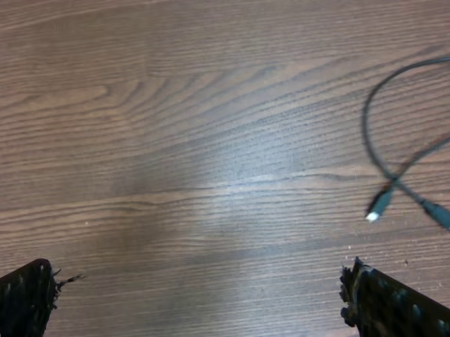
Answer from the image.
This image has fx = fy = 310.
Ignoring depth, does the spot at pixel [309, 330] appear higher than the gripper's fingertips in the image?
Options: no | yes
no
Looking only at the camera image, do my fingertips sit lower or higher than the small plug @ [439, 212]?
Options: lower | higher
lower
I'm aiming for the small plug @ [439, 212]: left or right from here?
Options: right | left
right
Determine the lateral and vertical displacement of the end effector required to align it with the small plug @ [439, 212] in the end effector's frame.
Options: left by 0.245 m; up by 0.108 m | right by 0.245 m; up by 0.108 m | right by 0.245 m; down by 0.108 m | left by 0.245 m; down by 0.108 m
right by 0.245 m; down by 0.108 m
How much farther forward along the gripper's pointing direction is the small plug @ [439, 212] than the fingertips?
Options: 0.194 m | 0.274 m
0.194 m
